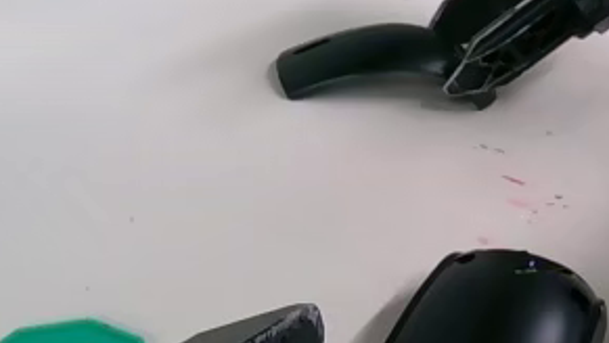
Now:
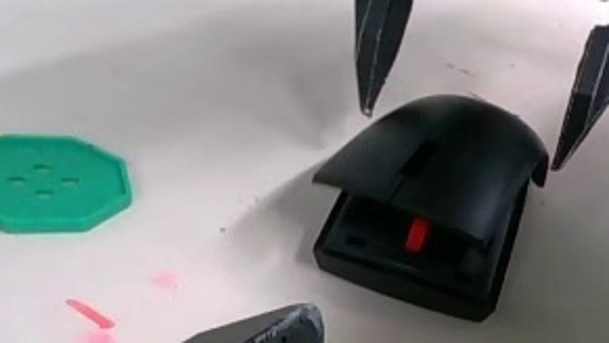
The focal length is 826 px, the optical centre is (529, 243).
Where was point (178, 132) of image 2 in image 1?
[199, 287]
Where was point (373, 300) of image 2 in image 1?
out of view
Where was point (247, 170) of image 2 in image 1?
hidden
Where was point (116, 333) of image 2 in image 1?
out of view
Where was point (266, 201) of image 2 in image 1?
out of view
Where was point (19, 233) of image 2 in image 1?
out of view
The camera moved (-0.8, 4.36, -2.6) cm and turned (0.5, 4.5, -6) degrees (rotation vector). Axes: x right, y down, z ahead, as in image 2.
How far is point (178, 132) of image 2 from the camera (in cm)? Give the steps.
Same point in image 1: (199, 287)
Lens distortion: small
Without the rotation = (199, 287) rotated by (-0.5, -4.5, 6) degrees = (118, 256)
Parallax in y = 256 − 132 = 124 px
Pixels from centre = 256 − 243 = 13 px
Depth = (focal length × move down − pixels from centre × move ahead) / parallax = (826 × 4.36 − 13 × (-2.6)) / 124 = (3601.36 − (-33.8)) / 124 = 3635.16 / 124 = 29.3 cm
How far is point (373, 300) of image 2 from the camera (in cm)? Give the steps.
Same point in image 1: out of view, so can't triangulate
Depth by eye ≈ 25.0 cm
